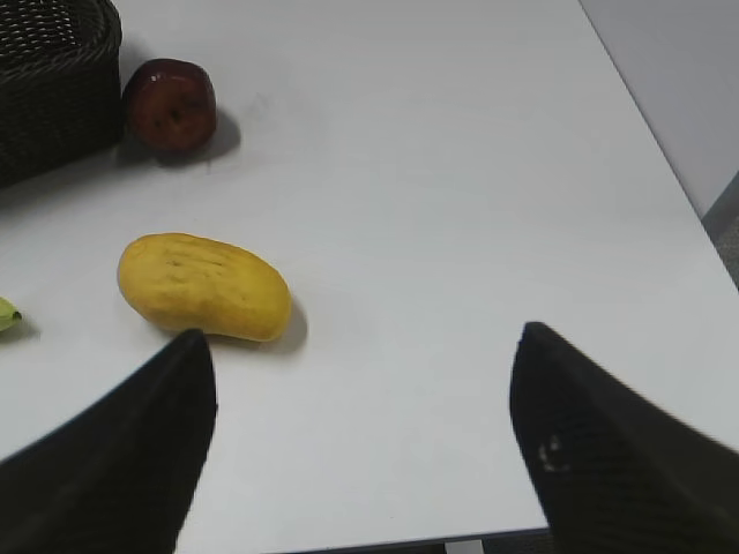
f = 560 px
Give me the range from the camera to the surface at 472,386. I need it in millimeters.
About 347 mm.
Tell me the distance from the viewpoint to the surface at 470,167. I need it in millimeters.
About 456 mm.
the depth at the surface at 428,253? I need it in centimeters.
About 40.6 cm.
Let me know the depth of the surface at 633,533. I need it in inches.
About 2.9 in.
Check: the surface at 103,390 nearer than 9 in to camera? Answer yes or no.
No.
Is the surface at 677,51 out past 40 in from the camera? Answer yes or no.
No.
